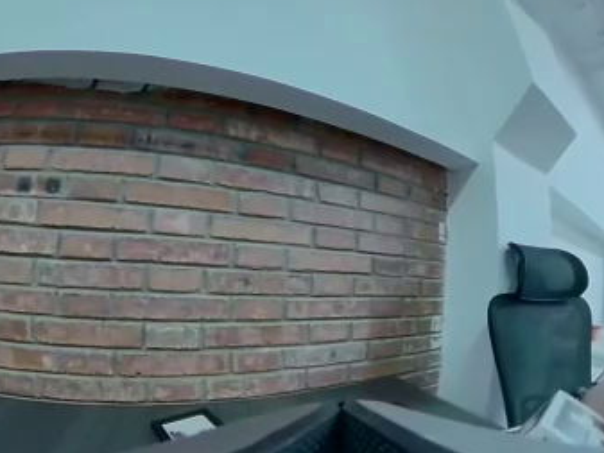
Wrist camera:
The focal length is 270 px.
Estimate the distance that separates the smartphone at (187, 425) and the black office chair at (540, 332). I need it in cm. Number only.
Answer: 84.8
